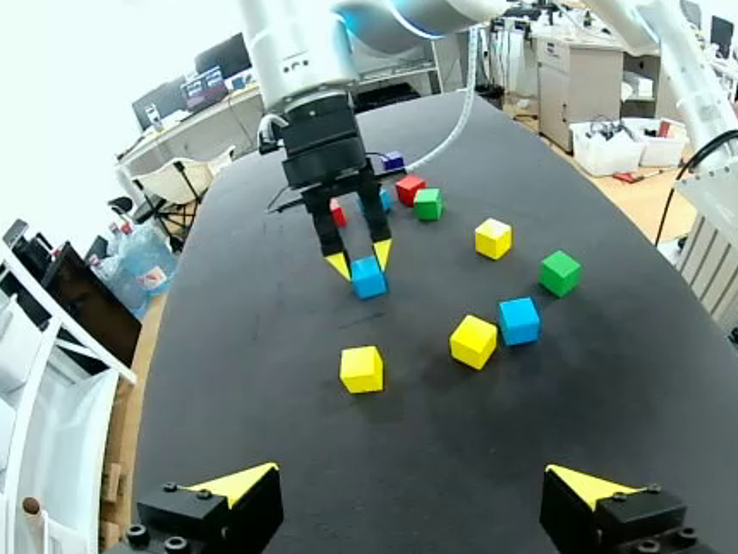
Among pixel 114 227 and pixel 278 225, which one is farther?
pixel 114 227

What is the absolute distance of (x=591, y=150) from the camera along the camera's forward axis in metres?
1.600

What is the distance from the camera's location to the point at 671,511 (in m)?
0.049

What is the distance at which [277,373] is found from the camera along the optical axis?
1.184 feet

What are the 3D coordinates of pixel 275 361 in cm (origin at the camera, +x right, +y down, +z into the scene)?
(-10.2, 8.7, 37.3)

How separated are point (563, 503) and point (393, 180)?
1.770 ft

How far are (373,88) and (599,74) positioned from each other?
73.09 inches

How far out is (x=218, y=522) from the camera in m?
0.070

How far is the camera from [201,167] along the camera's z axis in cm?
181.1

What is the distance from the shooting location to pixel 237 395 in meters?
0.354

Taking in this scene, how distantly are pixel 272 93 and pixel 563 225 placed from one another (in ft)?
1.195

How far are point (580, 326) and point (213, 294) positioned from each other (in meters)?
0.471

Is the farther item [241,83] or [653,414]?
[241,83]

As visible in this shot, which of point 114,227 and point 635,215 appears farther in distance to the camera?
point 114,227

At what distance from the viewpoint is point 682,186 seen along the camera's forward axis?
479 mm

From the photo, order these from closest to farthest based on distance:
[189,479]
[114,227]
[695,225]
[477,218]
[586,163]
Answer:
[189,479] → [477,218] → [695,225] → [586,163] → [114,227]

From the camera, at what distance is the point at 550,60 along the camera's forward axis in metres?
1.682

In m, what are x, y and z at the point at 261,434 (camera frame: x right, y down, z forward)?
(-0.106, 0.146, 0.312)

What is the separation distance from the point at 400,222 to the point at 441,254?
9.3 centimetres

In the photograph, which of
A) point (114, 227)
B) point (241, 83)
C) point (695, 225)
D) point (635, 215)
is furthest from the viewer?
point (241, 83)

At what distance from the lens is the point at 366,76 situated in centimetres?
260.2

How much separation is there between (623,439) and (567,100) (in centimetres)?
208.1

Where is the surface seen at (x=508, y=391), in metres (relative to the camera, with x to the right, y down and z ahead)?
(0.118, 0.095, 0.279)
